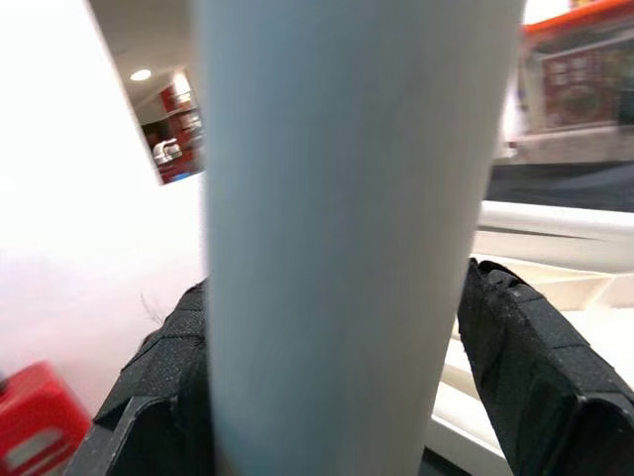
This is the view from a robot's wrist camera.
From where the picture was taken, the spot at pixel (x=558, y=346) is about 6.2 cm away.
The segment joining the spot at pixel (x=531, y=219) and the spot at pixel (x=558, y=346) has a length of 44.1 cm.
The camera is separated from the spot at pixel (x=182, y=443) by 6.2 cm.
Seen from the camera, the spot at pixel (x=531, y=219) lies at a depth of 45.2 cm.
